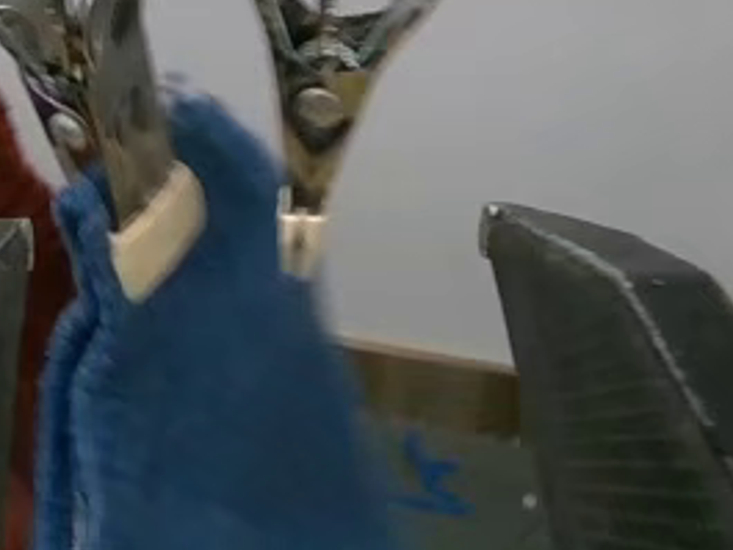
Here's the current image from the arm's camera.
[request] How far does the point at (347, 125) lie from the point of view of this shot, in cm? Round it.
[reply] 19 centimeters
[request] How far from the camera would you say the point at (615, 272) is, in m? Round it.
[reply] 0.09 meters
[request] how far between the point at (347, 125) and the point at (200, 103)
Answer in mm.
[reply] 26 millimeters
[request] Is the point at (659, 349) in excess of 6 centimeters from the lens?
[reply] Yep
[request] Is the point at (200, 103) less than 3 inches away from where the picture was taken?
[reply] Nope
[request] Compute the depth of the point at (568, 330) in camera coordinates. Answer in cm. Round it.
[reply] 9 centimeters
